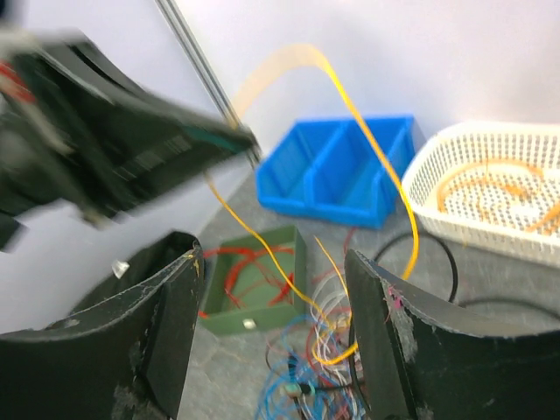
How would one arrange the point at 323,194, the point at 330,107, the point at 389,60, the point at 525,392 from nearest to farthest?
the point at 525,392 → the point at 389,60 → the point at 323,194 → the point at 330,107

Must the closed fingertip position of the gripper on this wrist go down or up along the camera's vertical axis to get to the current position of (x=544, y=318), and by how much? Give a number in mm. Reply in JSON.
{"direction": "down", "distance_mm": 124}

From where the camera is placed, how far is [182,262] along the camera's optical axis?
12.7 cm

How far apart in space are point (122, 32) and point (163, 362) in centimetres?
86.9

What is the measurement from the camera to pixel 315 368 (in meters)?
0.526

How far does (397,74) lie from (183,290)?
669 mm

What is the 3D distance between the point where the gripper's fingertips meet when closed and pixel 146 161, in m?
0.104

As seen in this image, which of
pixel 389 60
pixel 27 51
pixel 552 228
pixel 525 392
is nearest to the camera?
pixel 525 392

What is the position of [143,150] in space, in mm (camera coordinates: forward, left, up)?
(198, 78, 35)

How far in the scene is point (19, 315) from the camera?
692 millimetres

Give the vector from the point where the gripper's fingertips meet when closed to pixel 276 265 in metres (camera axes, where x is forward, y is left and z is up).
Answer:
(0.573, 0.003, -0.095)

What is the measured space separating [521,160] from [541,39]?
0.690 ft

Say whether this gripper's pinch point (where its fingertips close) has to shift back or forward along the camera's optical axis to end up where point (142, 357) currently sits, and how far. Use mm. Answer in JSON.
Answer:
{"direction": "back", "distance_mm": 67}

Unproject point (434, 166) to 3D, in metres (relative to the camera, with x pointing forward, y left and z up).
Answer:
(0.666, -0.305, 0.086)

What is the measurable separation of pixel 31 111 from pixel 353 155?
0.718 metres

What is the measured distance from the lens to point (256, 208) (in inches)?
35.20

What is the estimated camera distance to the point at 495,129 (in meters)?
0.621

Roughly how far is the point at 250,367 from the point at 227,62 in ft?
2.375

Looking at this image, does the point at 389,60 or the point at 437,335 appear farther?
the point at 389,60

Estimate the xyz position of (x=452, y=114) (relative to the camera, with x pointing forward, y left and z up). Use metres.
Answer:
(0.657, -0.338, 0.187)

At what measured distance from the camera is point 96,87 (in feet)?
0.577

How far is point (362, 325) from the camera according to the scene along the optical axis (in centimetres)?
12.0

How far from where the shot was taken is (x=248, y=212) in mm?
895

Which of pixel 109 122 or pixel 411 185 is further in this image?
pixel 411 185

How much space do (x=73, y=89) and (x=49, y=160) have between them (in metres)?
0.039

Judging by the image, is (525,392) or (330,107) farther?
(330,107)

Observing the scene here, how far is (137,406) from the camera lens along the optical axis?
0.079 m
